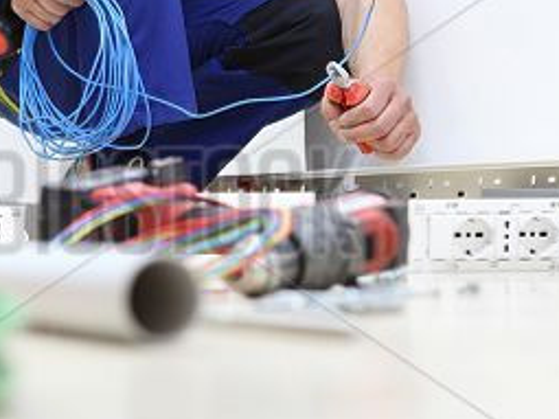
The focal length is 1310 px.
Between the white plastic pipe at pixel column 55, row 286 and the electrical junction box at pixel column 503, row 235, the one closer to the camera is the white plastic pipe.
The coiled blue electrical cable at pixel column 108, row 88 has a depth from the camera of 5.8 ft.
